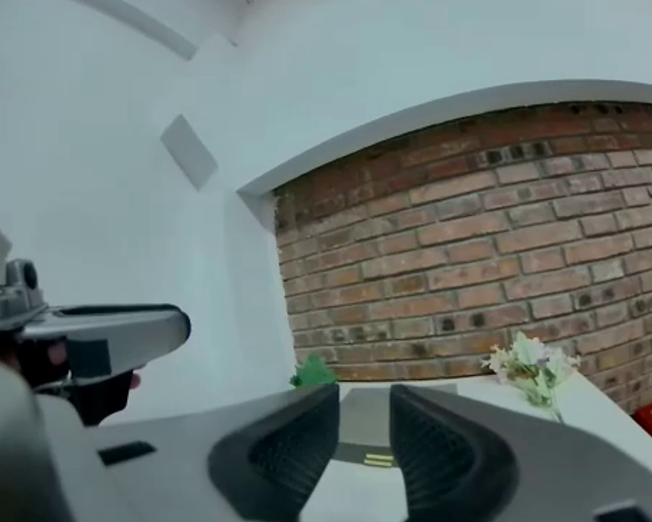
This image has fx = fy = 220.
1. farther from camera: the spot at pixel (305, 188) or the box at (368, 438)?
Seen from the camera, of the spot at pixel (305, 188) and the box at (368, 438) the further one is the spot at pixel (305, 188).
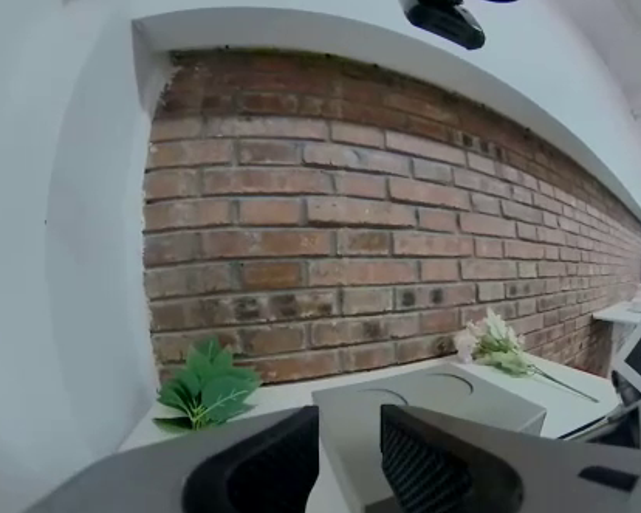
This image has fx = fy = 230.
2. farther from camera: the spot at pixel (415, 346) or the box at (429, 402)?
Seen from the camera, of the spot at pixel (415, 346) and the box at (429, 402) the further one is the spot at pixel (415, 346).
